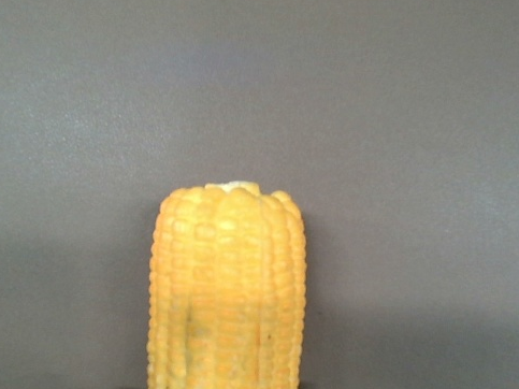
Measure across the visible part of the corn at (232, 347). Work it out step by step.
Physical size ≈ 4.9 cm
Edges: (147, 345), (300, 350)
Size in the image = √((300 − 147)² + (350 − 345)²) = 153 px
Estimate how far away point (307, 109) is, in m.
0.159
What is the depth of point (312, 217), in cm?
16.1
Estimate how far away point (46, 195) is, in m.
0.164
